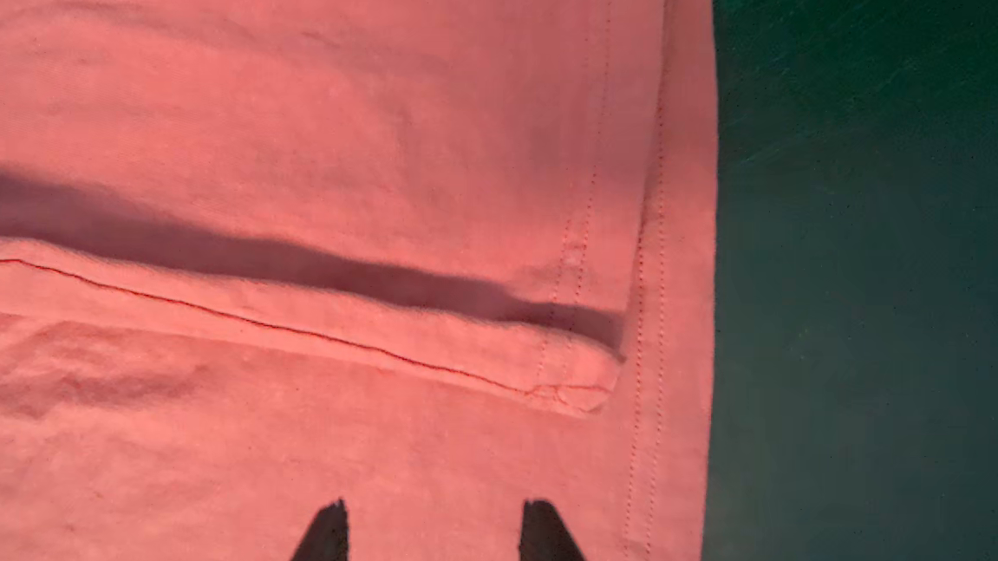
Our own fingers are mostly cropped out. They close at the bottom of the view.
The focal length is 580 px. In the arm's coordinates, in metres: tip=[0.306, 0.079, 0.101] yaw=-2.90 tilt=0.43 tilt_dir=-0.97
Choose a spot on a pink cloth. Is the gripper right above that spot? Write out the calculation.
Pink cloth: pixel (153, 150)
Going straight down, the gripper lands at: (457, 374)
Gap right in the picture: about -0.098 m
Gap up in the picture: about 0.064 m
Picture right, in the arm's axes = (cos(yaw), sin(yaw)) = (cos(-2.90), sin(-2.90)) = (-0.971, -0.239)
Picture up, in the arm's axes = (-sin(yaw), cos(yaw)) = (0.239, -0.971)
Move = gap right * picture right + gap up * picture up = -0.098 * (-0.971, -0.239) + 0.064 * (0.239, -0.971) = (0.110, -0.039) m
Goal = tip + move = (0.306, 0.079) + (0.110, -0.039) = (0.416, 0.040) m
Length of the move = sqrt(0.110^2 + (-0.039)^2) = 0.117 m
Lined up (within 0.02 m)? 0.117 >= 0.02, so no
